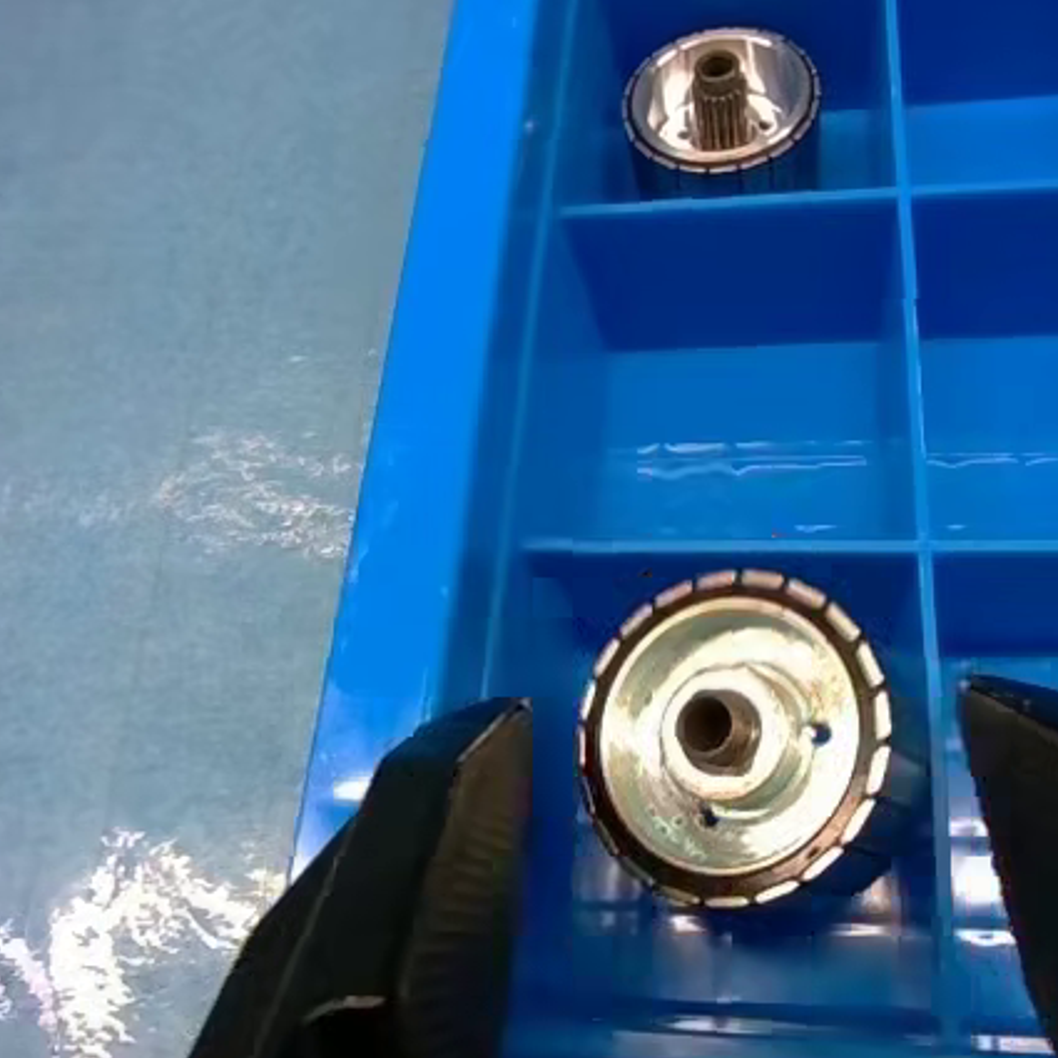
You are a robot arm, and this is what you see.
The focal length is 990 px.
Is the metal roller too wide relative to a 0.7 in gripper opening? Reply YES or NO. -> YES
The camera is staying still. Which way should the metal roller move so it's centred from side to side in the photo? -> left
